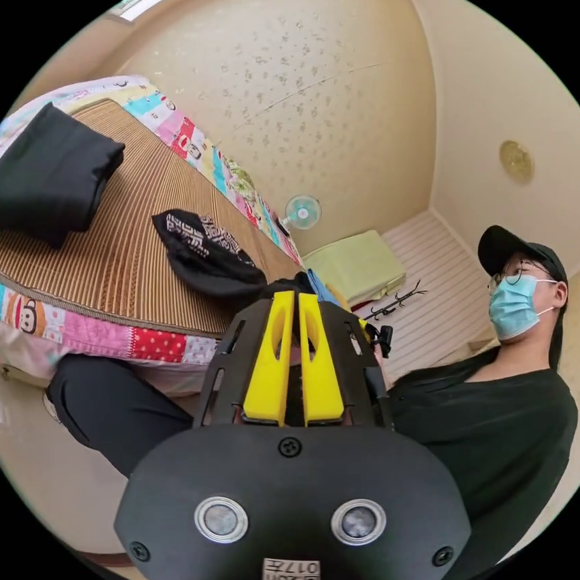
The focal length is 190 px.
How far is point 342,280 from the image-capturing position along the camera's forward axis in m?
2.516

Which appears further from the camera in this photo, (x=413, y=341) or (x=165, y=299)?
(x=413, y=341)

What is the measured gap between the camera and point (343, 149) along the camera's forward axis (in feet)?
5.204

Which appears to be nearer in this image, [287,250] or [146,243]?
[146,243]

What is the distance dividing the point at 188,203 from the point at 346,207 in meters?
2.096

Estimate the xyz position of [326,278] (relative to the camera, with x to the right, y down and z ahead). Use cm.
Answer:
(49.0, -16.3, 255.5)

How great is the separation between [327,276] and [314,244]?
0.491 meters

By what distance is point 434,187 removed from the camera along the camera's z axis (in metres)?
2.190

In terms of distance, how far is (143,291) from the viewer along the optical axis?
0.319m

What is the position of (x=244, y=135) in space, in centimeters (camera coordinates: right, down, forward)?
(-38.6, -128.3, 127.3)

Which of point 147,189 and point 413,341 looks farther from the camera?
point 413,341

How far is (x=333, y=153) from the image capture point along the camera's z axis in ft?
5.298

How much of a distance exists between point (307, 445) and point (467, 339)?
326.6 centimetres

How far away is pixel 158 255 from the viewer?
15.58 inches

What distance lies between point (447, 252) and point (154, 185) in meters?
3.491

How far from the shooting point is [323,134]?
142.8 cm

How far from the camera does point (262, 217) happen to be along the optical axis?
4.934 ft

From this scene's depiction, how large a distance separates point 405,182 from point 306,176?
1.449 m

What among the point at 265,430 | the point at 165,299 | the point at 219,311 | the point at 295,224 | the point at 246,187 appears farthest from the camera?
the point at 295,224

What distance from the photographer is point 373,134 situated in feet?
4.864

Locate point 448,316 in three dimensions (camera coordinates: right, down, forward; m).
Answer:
(2.310, 0.370, 2.190)

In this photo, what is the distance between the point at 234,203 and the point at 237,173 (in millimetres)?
487

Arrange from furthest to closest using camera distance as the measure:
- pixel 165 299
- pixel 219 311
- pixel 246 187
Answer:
pixel 246 187 → pixel 219 311 → pixel 165 299
